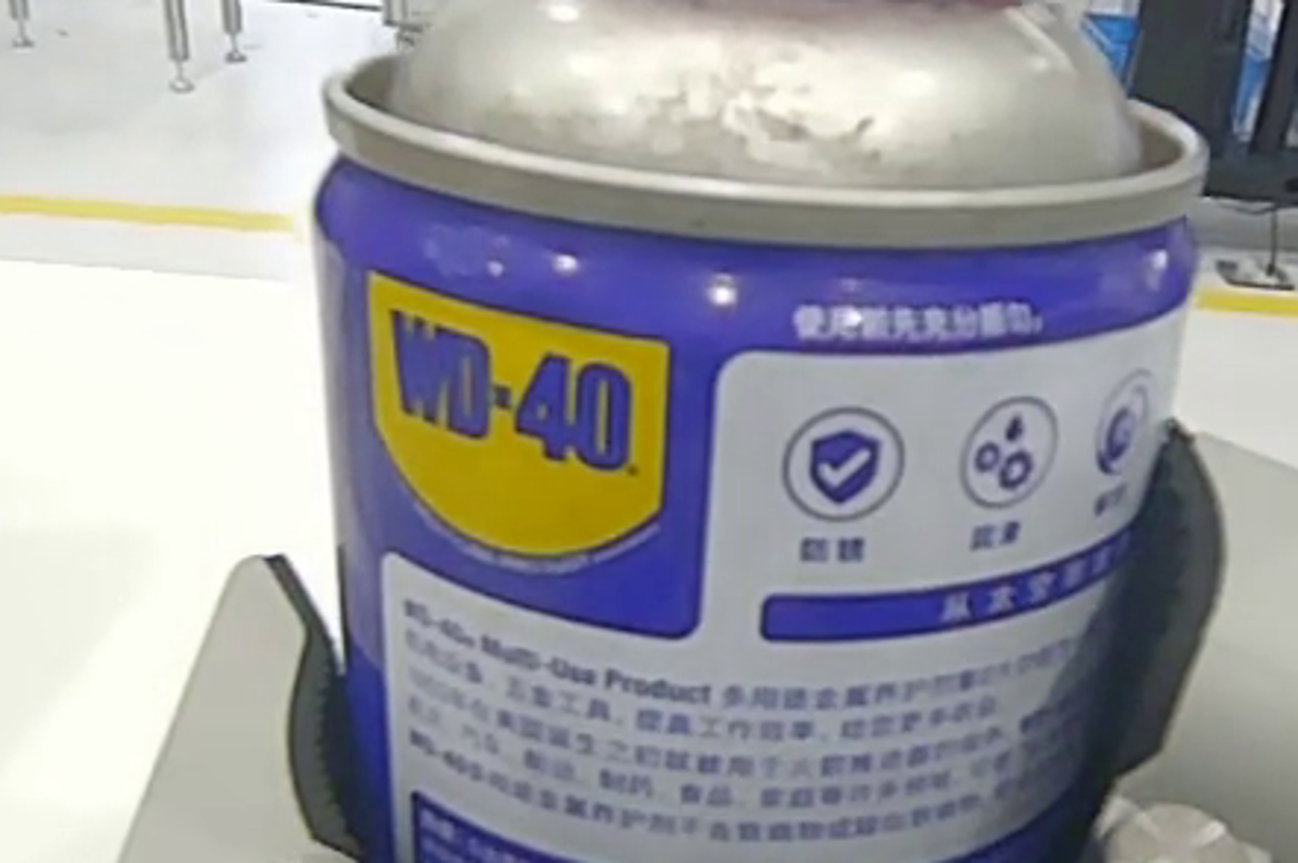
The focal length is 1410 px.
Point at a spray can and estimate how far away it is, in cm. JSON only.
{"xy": [753, 265], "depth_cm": 7.6}
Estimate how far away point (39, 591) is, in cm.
32.8
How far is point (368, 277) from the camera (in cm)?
8.4
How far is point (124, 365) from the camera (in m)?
0.426
